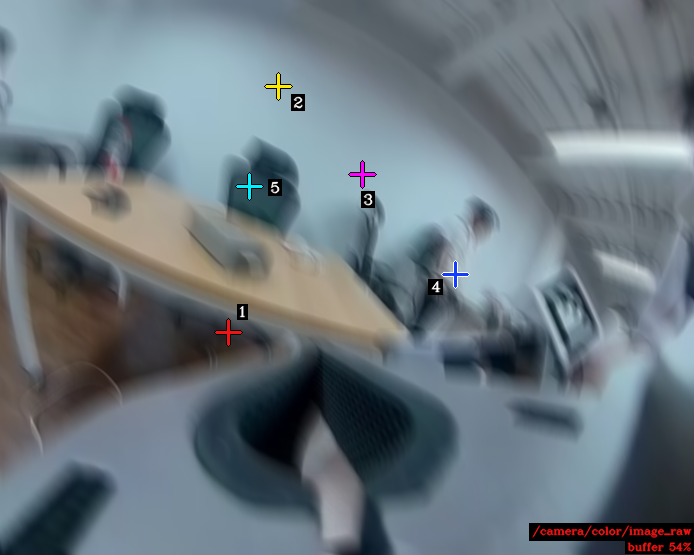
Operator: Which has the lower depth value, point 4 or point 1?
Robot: Point 1
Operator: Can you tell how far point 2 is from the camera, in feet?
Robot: About 4 ft
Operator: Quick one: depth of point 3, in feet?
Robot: About 6 ft
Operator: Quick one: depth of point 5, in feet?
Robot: About 4 ft
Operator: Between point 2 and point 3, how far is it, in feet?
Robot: About 4 ft
